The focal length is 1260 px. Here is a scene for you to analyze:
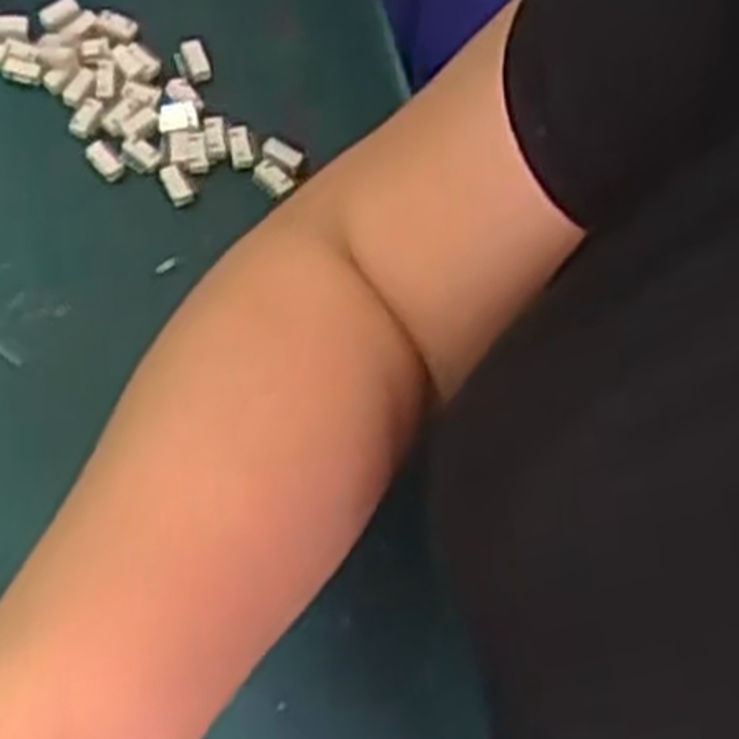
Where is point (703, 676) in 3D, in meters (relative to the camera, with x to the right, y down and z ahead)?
(0.062, 0.058, 0.241)

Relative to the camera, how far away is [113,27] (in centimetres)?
51.9

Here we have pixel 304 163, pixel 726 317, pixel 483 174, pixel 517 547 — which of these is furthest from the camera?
pixel 304 163

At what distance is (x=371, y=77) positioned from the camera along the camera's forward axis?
1.697ft

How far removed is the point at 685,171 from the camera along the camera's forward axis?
0.860ft

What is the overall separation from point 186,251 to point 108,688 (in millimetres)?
264

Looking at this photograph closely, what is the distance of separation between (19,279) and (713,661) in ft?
1.049

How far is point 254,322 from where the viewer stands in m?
0.339

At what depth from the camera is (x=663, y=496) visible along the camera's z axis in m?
0.254

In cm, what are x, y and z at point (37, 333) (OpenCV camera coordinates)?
(-12.5, -1.4, 46.5)

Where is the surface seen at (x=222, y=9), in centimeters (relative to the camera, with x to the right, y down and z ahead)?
(-6.2, -14.9, 52.7)

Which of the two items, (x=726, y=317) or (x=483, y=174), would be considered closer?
(x=726, y=317)

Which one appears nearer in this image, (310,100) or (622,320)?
(622,320)

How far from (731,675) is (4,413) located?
0.295 metres

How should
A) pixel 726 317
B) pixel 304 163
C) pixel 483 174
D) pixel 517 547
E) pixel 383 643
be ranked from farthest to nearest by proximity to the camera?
pixel 304 163 > pixel 383 643 > pixel 483 174 > pixel 517 547 > pixel 726 317

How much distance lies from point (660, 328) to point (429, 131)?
11.0 cm

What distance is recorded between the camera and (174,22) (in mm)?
522

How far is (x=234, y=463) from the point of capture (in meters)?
0.304

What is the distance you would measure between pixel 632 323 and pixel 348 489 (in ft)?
0.328

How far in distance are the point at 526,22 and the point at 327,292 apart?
86mm

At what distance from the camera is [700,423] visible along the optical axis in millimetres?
250

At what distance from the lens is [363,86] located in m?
0.517

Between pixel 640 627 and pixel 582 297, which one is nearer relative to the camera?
pixel 640 627
